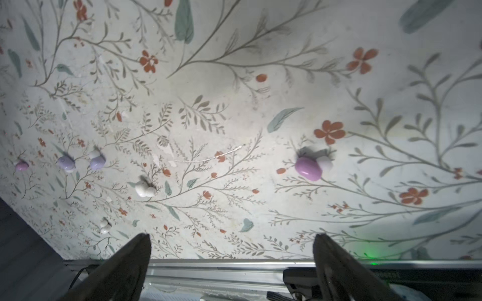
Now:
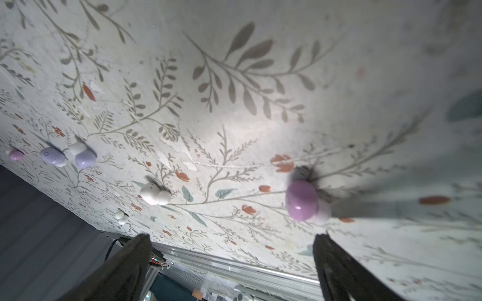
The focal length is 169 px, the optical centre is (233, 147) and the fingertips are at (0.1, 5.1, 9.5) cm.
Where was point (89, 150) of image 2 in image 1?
[101, 156]
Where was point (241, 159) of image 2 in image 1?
[200, 155]
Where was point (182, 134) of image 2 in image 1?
[170, 142]
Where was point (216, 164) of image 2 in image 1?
[187, 160]
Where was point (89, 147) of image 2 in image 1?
[102, 154]
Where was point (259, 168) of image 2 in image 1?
[210, 161]
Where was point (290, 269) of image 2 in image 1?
[239, 254]
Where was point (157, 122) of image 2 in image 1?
[157, 134]
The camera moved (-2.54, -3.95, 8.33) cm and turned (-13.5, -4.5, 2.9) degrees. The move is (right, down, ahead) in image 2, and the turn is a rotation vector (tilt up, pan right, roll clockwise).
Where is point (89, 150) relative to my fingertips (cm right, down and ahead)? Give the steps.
Match in image 1: (101, 156)
Lens distortion: small
Corrected for the turn = (101, 156) rotated by (13.5, 4.5, -2.9) degrees = (120, 123)
Disparity in x = 120 - 89 = 31 px
Pixels from centre = 120 - 233 = -113 px
Depth = (focal length · move right - pixels from centre · move ahead) / disparity = (169 · (-2.54) - (-113) · 8.33) / 31 = (-429.26 - (-941.29)) / 31 = 512.03 / 31 = 16.5 cm
Right of the camera = (x - centre x) · depth / focal length = (89 - 233) · 16.5 / 169 = -14.1 cm
Down from the camera = (y - centre y) · depth / focal length = (150 - 147) · 16.5 / 169 = 0.3 cm
Offset = (right, down, depth) - fingertips = (-14.1, 0.3, 16.5) - (0.1, 5.1, 9.5) = (-14.2, -4.8, 7.0) cm
Between the fingers? no
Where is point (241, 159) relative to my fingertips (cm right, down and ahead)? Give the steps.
Match in image 1: (200, 155)
Lens distortion: small
Corrected for the turn = (200, 155) rotated by (13.5, 4.5, -2.9) degrees = (213, 116)
Disparity in y = 116 - 159 = -43 px
Pixels from centre = 116 - 147 = -31 px
Depth = (focal length · move down - pixels from centre · move ahead) / disparity = (169 · (-3.95) - (-31) · 8.33) / (-43) = (-667.55 - (-258.23)) / (-43) = -409.32 / (-43) = 9.5 cm
Right of the camera = (x - centre x) · depth / focal length = (241 - 233) · 9.5 / 169 = 0.4 cm
Down from the camera = (y - centre y) · depth / focal length = (159 - 147) · 9.5 / 169 = 0.7 cm
Offset = (right, down, depth) - fingertips = (0.4, 0.7, 9.5) - (0.1, 5.1, 9.5) = (0.3, -4.4, 0.0) cm
Between the fingers? no
